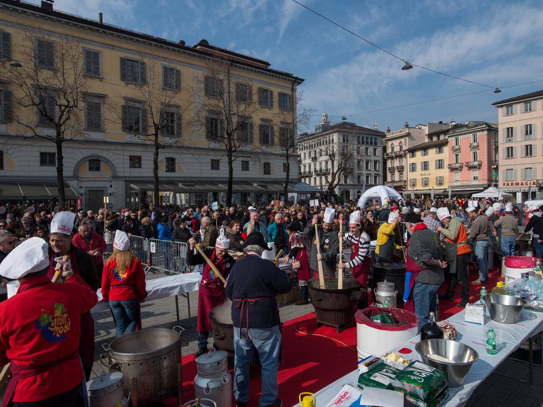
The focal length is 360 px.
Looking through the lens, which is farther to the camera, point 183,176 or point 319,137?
point 319,137

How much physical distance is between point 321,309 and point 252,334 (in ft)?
9.17

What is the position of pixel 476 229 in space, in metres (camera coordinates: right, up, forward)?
(5.09, -0.66, 9.08)

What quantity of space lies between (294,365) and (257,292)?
6.87 feet

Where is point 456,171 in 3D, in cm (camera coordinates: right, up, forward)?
(3133, 547, 6177)

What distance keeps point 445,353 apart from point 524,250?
11.9 meters

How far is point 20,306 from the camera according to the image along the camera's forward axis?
7.35 ft

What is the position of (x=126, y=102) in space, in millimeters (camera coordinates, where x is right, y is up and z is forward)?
(-11693, 8164, 28147)

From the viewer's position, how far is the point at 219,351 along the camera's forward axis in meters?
3.79

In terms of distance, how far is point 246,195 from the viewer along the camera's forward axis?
34583 mm

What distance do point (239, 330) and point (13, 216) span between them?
66.0 feet

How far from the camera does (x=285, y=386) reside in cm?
455

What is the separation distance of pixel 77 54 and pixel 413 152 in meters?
61.7

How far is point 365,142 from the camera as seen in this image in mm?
77364

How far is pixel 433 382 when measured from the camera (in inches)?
105

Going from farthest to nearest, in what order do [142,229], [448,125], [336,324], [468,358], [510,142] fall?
[448,125]
[510,142]
[142,229]
[336,324]
[468,358]

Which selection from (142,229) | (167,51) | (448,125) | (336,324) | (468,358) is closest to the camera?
(468,358)

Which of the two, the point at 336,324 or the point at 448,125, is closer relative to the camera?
the point at 336,324

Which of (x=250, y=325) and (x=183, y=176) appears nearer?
(x=250, y=325)

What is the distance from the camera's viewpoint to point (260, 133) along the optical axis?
119 ft

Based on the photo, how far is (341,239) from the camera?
6608 millimetres

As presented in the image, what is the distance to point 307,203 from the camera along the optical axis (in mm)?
33882

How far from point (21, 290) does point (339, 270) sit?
4619mm
